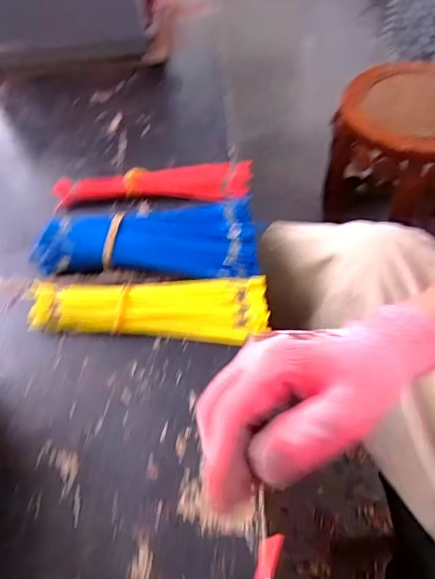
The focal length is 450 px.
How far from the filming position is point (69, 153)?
635 mm

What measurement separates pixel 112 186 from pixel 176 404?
306 millimetres

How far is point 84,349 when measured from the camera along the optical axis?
0.462 m

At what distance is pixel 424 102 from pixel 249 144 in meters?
0.548

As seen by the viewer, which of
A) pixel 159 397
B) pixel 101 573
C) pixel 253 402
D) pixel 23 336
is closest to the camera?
pixel 253 402

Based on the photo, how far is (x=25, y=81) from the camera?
30.59 inches

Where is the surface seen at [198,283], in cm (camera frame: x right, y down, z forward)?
(-2.0, -0.6, 46.8)

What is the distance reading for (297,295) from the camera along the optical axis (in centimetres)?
53.0

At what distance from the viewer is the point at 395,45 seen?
55.33 inches

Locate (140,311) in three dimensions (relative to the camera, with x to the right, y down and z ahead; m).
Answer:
(-0.076, 0.022, 0.454)

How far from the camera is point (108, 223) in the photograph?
1.663 ft

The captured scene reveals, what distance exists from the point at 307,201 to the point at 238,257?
834mm

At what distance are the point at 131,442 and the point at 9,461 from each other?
4.39 inches

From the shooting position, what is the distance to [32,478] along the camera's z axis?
1.285 feet

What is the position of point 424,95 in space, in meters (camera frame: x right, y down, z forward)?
(0.414, -0.388, 0.910)

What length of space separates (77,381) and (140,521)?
0.480ft

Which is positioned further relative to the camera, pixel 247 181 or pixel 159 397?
pixel 247 181

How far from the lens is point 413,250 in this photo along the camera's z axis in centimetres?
44.4

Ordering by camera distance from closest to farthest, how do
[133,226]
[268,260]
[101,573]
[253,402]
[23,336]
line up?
[253,402]
[101,573]
[23,336]
[133,226]
[268,260]

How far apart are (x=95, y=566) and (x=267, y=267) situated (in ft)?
1.163

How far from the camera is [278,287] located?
54.9cm

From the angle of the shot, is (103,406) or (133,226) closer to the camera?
(103,406)

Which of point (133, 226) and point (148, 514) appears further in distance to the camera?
point (133, 226)
